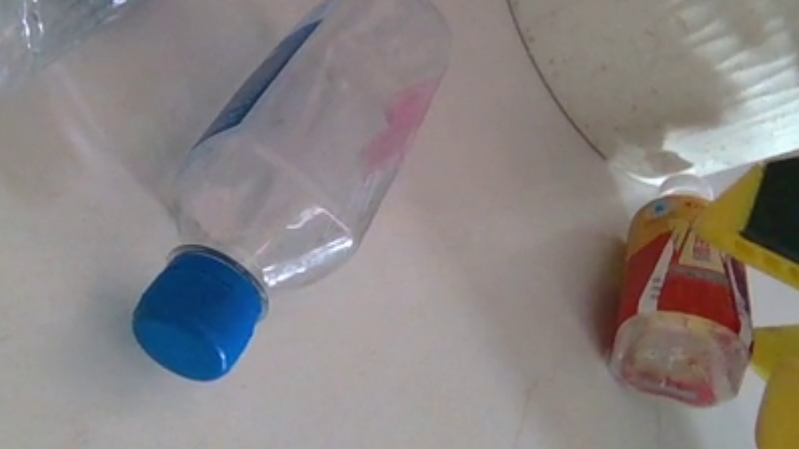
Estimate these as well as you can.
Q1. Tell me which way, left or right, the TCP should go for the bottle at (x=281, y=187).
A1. left

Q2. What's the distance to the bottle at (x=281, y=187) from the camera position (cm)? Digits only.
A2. 22.4

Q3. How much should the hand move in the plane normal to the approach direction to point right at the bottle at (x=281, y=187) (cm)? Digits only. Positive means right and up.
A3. -2.2, -4.5

